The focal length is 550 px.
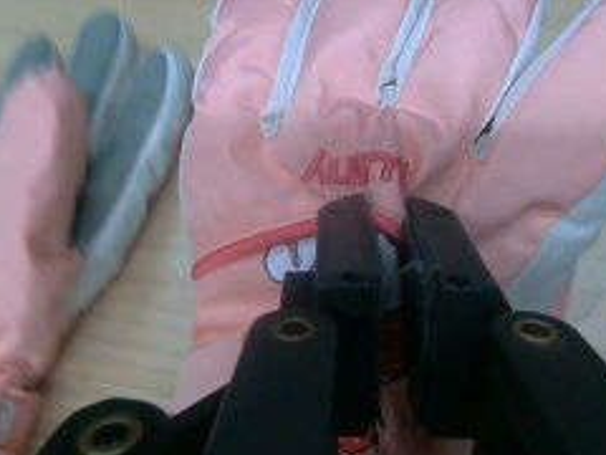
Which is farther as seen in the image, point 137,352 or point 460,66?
point 137,352

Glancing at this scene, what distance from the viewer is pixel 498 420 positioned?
0.07 meters

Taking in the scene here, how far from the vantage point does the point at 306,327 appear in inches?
2.87

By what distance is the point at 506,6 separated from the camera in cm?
13.1

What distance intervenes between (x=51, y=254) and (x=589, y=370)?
0.530 ft

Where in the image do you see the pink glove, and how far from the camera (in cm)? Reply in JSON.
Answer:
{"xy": [450, 79], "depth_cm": 12.3}

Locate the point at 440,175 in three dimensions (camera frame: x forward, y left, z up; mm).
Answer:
(123, -31, 12)

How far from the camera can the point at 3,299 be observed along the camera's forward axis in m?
0.17

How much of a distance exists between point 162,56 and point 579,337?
0.641ft

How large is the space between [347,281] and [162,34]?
0.23 meters

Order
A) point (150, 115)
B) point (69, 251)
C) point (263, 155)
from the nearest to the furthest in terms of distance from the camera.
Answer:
point (263, 155)
point (69, 251)
point (150, 115)

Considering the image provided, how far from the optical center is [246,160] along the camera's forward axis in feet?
0.44

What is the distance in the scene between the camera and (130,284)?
0.21m

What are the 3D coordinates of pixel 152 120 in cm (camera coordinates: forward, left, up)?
(21.3, 5.7, 4.1)

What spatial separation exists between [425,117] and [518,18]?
3.8cm

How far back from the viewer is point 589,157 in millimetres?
108

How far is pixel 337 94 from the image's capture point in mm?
128

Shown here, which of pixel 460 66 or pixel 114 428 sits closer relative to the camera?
pixel 114 428
